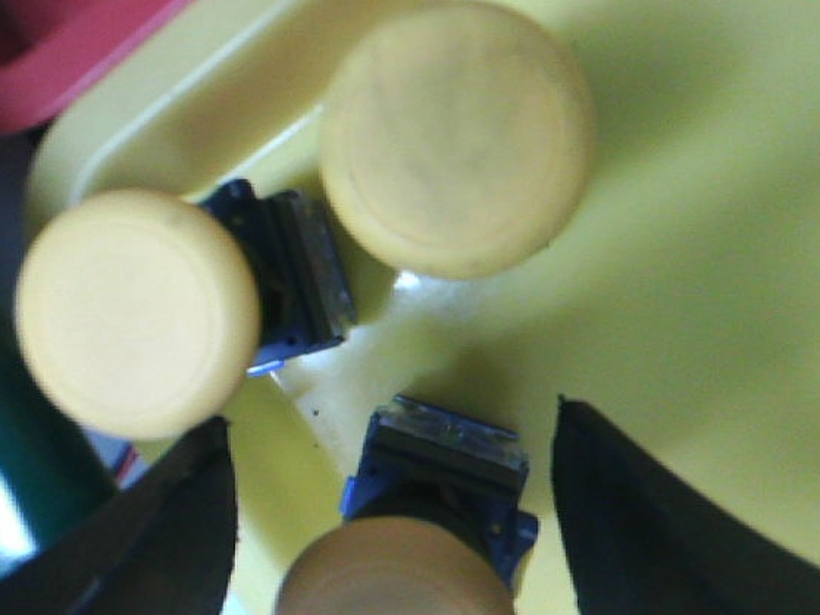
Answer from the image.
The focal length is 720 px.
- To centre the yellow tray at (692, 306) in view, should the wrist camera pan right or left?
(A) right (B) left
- (A) right
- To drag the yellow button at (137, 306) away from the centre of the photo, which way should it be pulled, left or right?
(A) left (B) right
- (A) left
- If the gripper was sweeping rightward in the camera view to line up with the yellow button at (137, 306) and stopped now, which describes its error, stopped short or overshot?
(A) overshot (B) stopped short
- (A) overshot
